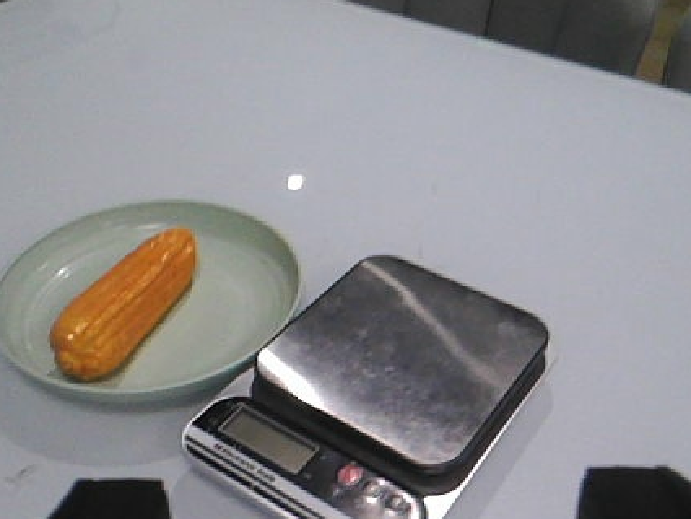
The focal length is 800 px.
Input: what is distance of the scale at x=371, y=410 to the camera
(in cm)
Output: 42.9cm from the camera.
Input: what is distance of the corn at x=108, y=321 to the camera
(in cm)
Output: 47.3cm from the camera.
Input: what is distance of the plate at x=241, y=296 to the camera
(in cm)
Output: 54.9cm from the camera.
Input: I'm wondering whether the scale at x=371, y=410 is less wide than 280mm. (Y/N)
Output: Y.
